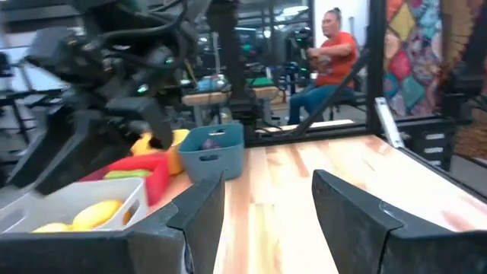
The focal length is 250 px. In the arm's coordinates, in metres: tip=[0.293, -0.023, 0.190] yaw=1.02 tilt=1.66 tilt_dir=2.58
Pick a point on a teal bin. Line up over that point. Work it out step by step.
Teal bin: pixel (205, 163)
Going straight down, the gripper lands: below the image
Gap right in the image ≈ -0.109 m
Gap up in the image ≈ 0.386 m
Image right, in the arm's axes = (cos(yaw), sin(yaw)) = (cos(1.02), sin(1.02)) = (0.523, 0.852)
Image up, in the arm's axes = (-sin(yaw), cos(yaw)) = (-0.852, 0.523)
Move = gap right × image right + gap up × image up = -0.109 × (0.523, 0.852) + 0.386 × (-0.852, 0.523) = (-0.386, 0.109) m
Goal = tip + move = (0.293, -0.023) + (-0.386, 0.109) = (-0.093, 0.086) m
Length of the move = √((-0.386)² + 0.109²) = 0.401 m
Lined up already (within 0.02 m)? 0.401 ≥ 0.02, so no
